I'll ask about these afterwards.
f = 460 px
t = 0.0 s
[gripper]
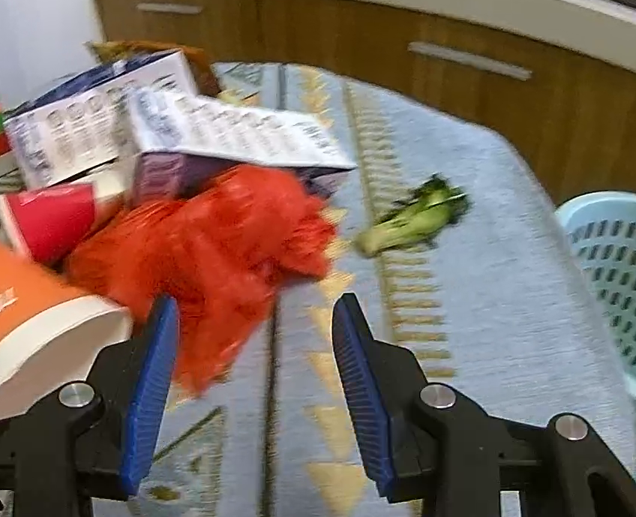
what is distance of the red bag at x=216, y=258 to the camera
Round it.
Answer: 0.18 m
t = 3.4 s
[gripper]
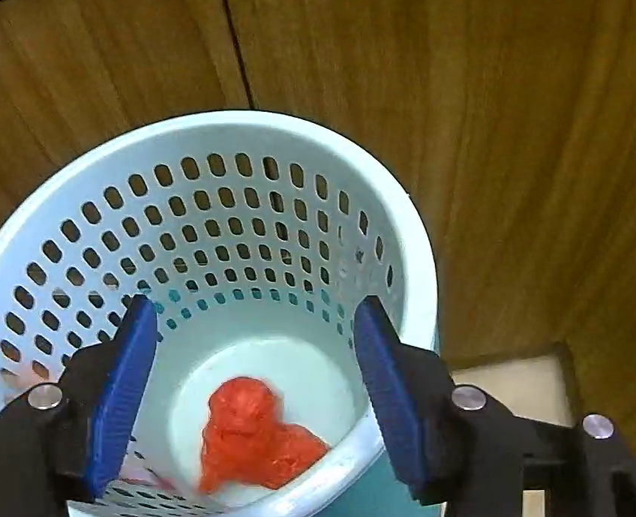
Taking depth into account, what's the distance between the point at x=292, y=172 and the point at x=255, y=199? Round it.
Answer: 0.05 m
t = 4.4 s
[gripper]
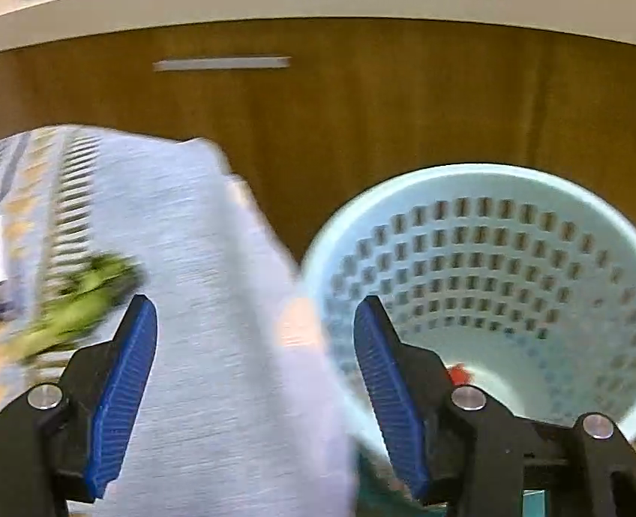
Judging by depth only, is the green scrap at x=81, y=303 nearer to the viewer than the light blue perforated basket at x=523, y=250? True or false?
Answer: True
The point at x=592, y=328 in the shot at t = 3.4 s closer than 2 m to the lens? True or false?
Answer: True
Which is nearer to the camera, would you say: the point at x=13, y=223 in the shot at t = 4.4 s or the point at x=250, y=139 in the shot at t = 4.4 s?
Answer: The point at x=13, y=223 in the shot at t = 4.4 s
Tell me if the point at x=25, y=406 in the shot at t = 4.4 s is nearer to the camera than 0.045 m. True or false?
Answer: False
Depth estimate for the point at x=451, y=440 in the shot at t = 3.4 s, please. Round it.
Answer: 0.08 m
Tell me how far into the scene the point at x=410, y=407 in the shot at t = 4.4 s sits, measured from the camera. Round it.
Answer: 0.08 m
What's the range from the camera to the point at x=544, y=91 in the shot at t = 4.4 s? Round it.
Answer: 0.35 m
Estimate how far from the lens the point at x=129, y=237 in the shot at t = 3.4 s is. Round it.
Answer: 0.34 m
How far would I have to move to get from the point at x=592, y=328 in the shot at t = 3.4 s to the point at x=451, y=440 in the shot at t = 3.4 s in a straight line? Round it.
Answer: 0.75 m
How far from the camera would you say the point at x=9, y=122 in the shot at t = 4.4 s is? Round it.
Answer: 0.57 m
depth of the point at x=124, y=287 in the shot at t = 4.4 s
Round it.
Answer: 0.24 m
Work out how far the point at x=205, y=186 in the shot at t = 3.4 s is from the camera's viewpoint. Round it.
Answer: 0.33 m
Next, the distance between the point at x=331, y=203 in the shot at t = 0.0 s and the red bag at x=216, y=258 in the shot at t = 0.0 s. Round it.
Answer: 0.13 m
